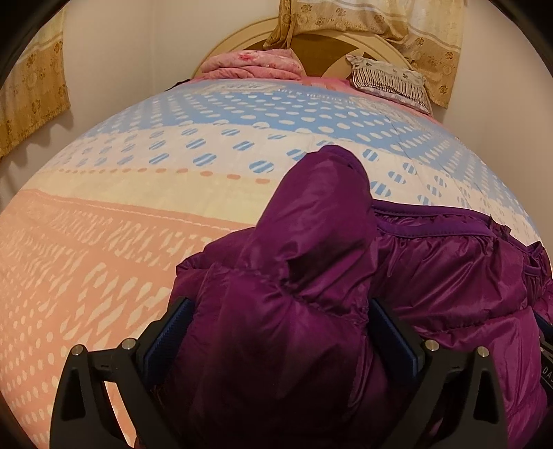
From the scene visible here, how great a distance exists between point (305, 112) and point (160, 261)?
18.04 inches

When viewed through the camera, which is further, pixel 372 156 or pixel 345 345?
pixel 372 156

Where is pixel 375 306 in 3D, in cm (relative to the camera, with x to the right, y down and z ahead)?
(4.7, 3.3, 9.2)

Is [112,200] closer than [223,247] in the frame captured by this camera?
No

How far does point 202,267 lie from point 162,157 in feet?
0.726

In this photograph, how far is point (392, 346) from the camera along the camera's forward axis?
7.2 centimetres

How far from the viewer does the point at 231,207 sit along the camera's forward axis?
0.190 m

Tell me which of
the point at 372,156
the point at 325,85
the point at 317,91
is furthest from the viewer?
the point at 325,85

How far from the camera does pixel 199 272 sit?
118mm

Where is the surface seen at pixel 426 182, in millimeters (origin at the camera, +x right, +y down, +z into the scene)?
(241, -90, 277)

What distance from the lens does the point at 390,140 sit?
15.15 inches

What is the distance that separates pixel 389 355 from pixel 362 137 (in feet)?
1.280

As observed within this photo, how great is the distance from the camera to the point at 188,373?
75 mm

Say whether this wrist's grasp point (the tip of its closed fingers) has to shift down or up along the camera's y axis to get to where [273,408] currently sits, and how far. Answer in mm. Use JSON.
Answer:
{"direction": "down", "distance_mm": 30}

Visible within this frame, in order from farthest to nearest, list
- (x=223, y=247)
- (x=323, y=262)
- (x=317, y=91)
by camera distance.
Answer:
(x=317, y=91) → (x=223, y=247) → (x=323, y=262)

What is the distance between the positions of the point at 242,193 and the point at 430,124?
1015 mm

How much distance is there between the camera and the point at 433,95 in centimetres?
103.0

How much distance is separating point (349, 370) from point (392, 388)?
0.025 meters

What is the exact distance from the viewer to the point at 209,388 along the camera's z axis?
63 millimetres

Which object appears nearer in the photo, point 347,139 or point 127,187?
point 127,187

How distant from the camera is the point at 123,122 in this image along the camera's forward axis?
40.7cm

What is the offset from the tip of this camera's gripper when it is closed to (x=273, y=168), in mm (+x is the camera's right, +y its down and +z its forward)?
(-6, -117, 111)

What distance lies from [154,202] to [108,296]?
109 millimetres

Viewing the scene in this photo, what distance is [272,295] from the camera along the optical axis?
7.6 cm

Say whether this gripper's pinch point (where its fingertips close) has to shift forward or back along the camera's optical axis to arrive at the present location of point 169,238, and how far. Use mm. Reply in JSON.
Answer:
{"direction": "forward", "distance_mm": 31}

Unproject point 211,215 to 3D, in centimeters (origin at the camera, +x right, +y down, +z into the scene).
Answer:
(-6.0, -2.0, 18.2)

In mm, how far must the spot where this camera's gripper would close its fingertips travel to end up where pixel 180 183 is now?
165
